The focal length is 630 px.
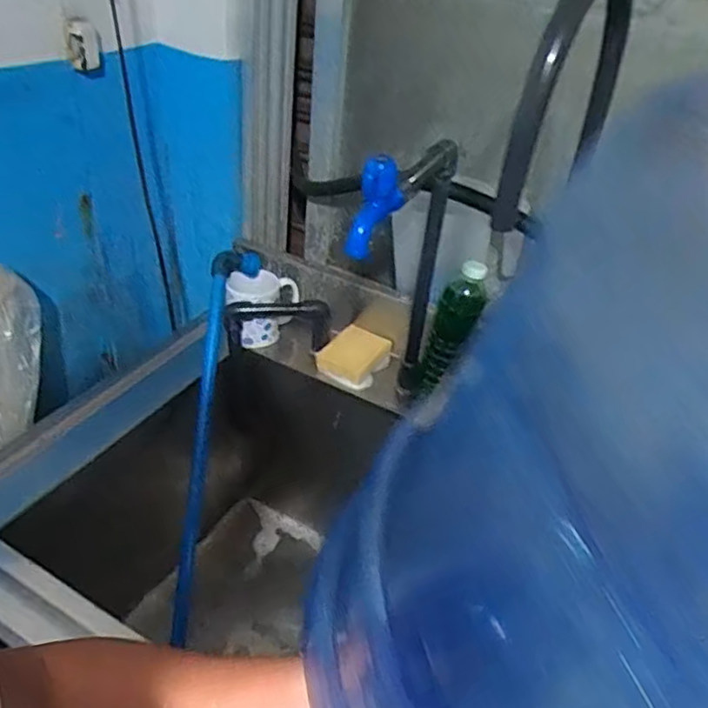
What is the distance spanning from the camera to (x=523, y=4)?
0.931m

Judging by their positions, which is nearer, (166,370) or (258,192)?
(166,370)

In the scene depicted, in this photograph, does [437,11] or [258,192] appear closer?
[437,11]

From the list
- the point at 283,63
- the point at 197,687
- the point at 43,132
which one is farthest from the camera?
the point at 283,63

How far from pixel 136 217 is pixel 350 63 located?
0.429m

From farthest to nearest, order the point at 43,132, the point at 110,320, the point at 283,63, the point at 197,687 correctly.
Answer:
the point at 110,320 → the point at 283,63 → the point at 43,132 → the point at 197,687

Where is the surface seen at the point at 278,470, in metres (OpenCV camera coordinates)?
(-0.133, 0.205, 1.117)

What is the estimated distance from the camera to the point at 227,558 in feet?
3.412

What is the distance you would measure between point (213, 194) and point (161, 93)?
0.185 m

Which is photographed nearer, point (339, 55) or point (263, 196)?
point (339, 55)

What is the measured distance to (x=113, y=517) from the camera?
39.82 inches

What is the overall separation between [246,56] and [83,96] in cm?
23.4

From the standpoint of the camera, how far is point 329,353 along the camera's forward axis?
3.016 feet

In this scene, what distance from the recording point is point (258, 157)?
3.328 feet

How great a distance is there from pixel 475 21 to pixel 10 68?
620 millimetres

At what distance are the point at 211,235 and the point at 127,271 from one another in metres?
0.153

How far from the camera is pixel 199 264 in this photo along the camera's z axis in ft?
3.685

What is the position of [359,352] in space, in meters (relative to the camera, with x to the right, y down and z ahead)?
(0.008, -0.002, 0.920)

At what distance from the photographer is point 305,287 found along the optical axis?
3.194 ft

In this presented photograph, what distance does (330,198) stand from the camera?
99.6 cm

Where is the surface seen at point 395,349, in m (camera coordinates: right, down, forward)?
(0.062, -0.007, 0.951)

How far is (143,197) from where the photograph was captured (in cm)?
103.4

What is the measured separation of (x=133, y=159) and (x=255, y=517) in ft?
2.021
